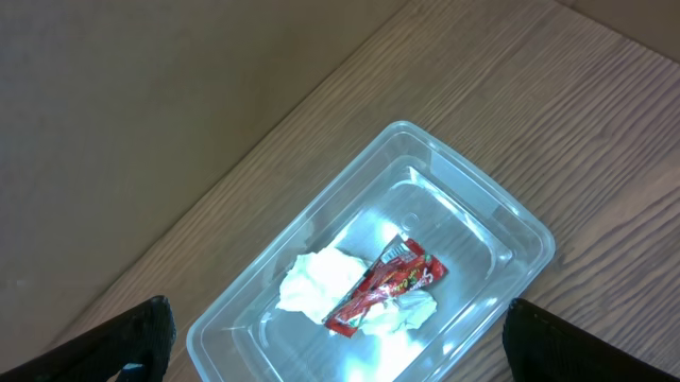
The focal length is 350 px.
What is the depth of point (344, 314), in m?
0.345
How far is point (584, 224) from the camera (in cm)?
36.8
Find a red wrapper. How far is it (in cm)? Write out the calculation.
Position in the image: (405, 270)
Edge pixels: (341, 333), (423, 252)
Size in pixels = sqrt((423 - 341)**2 + (333 - 252)**2) = 115 px
True size ~ 12.2 cm
Depth = focal length * true size / size in pixels = 350 * 12.2 / 115 = 37.1 cm
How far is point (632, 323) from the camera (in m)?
0.333
